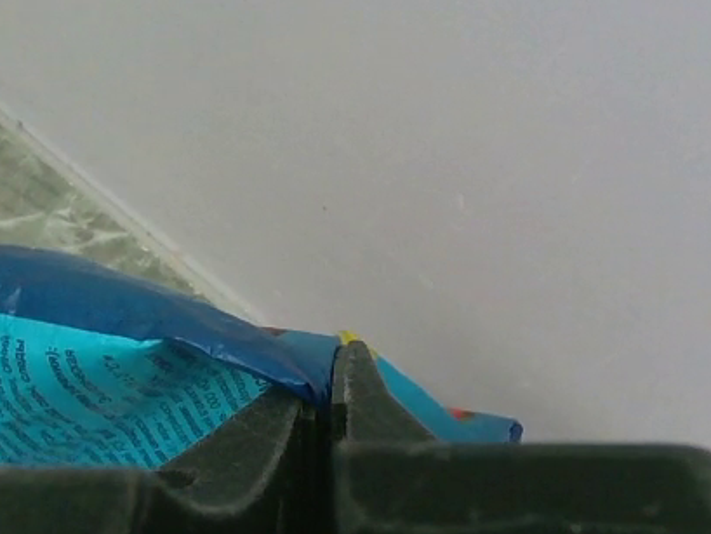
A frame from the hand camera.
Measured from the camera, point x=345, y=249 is 332 millimeters away.
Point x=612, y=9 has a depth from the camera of 205 millimeters.
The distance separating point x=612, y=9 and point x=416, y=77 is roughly 72 millimeters.
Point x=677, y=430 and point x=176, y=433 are 235 millimeters apart.
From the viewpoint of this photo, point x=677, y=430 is 286 millimeters away.
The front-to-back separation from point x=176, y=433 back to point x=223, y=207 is 230 millimeters.
